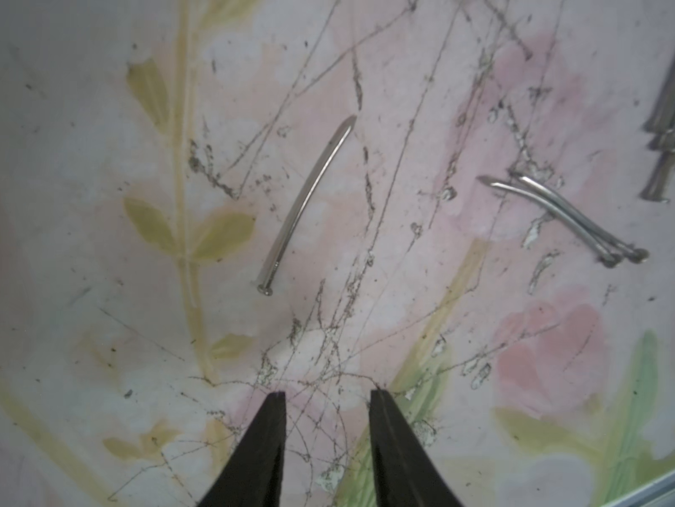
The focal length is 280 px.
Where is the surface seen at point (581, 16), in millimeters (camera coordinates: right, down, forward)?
(86, -79, 102)

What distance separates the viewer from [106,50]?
3.59 inches

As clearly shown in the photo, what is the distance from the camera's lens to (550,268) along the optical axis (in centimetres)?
13.3

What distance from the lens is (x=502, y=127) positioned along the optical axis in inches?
4.39

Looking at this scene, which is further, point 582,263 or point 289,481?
point 289,481

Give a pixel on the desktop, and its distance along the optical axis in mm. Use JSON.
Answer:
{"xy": [60, 264], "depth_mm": 112}

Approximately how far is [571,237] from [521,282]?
0.089 ft

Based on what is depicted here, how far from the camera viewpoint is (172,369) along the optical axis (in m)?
0.13

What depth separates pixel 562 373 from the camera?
0.504 ft

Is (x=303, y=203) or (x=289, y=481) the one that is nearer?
(x=303, y=203)

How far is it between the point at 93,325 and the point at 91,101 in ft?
0.28

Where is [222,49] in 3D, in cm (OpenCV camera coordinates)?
(-4.0, -6.5, 9.4)

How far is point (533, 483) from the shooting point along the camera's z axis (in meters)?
0.18

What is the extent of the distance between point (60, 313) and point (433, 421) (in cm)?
18.5

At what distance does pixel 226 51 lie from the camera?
95 millimetres

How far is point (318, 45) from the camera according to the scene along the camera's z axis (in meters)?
0.10

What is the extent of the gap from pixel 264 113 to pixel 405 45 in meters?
0.06

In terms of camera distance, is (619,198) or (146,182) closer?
(146,182)
